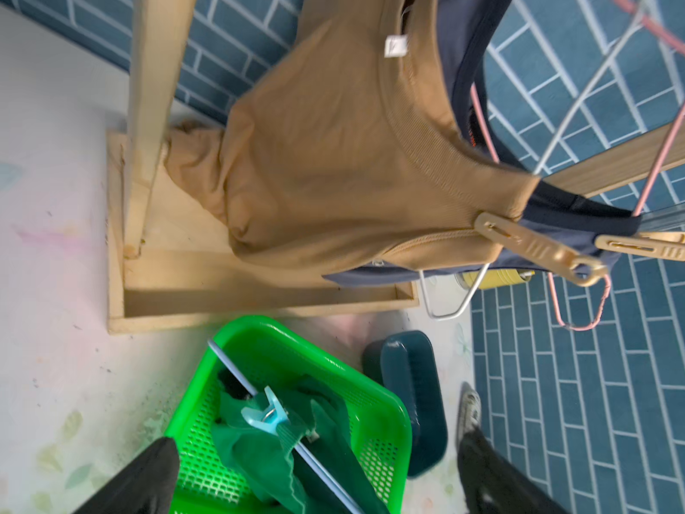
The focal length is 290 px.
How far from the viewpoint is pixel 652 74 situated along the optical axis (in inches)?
17.03

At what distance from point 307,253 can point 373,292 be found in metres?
0.333

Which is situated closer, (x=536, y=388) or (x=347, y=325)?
(x=347, y=325)

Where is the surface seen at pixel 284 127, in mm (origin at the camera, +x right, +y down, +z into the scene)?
(-73, -147, 358)

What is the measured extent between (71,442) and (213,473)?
17.3cm

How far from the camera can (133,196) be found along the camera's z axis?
0.222 meters

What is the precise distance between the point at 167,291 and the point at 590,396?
0.911 meters

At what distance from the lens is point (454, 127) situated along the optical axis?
25.3cm

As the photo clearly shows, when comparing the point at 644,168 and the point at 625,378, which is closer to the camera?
the point at 644,168

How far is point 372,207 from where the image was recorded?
284 mm

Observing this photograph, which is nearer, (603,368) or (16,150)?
(16,150)

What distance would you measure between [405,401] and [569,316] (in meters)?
0.481

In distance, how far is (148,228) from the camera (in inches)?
15.39

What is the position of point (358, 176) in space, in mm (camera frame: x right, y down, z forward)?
(14, -73, 292)

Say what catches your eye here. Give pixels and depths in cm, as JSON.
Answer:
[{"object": "pale teal clothespin", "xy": [268, 412], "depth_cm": 28.1}, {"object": "tan clothespin", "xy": [537, 247], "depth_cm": 18.8}, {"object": "small white sewn tag", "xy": [395, 46], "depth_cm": 24.2}]

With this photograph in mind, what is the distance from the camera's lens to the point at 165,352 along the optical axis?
369mm

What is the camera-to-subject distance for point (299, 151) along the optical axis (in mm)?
351

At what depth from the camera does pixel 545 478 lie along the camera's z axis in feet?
2.336
